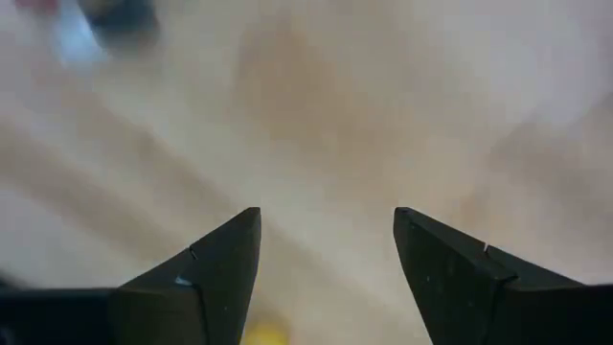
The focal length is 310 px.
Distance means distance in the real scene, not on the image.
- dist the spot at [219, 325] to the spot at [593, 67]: 0.19 m
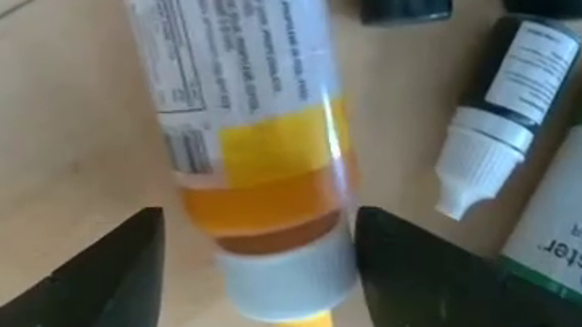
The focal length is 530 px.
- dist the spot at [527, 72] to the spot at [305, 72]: 0.06 m
